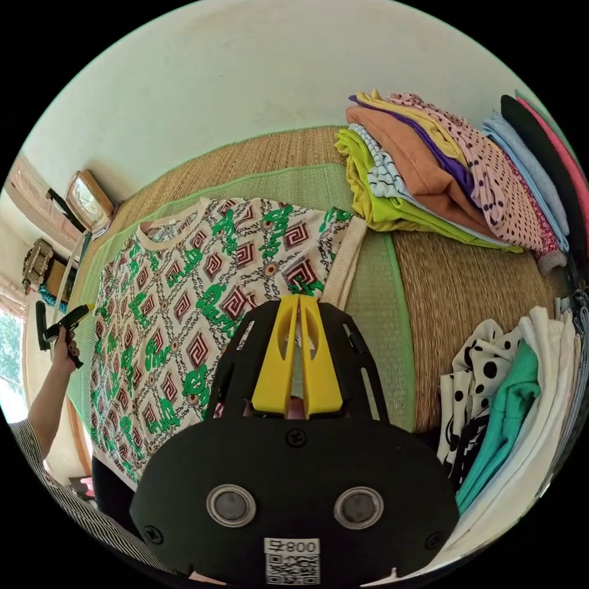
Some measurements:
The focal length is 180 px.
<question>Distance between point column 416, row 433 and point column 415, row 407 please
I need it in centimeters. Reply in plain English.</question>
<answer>Around 3.3 cm.</answer>
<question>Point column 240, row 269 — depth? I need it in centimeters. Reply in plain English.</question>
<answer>22.5 cm.</answer>
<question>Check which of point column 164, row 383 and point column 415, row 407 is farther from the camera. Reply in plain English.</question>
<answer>Point column 164, row 383 sits farther back.</answer>
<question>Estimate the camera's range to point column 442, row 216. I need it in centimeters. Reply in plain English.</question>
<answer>14.0 cm, roughly.</answer>
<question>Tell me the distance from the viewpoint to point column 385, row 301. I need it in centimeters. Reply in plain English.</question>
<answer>Around 17.8 cm.</answer>
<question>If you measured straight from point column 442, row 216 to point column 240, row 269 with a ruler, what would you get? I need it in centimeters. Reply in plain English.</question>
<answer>24.9 cm</answer>
